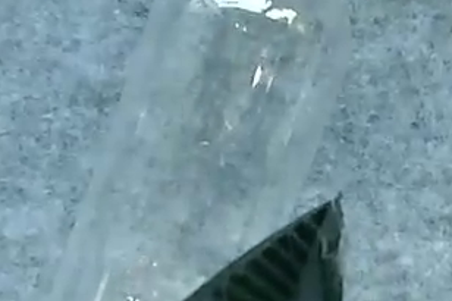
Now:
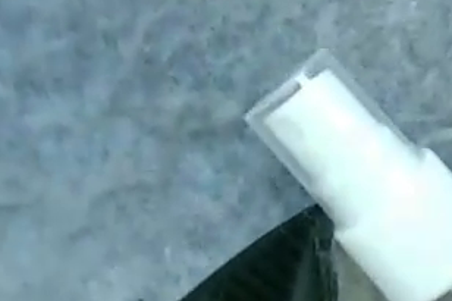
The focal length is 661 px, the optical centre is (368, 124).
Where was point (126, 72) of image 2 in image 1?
out of view
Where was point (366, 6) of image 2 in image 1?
out of view
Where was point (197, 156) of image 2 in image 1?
out of view
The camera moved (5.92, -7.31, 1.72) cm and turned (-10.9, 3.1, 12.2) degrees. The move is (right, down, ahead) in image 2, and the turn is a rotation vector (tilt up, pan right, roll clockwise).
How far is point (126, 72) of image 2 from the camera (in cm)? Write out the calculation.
In image 1: out of view, so can't triangulate
Depth by eye ≈ 11.9 cm
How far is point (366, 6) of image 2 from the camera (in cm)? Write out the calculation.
In image 1: out of view, so can't triangulate
Depth by eye ≈ 11.4 cm
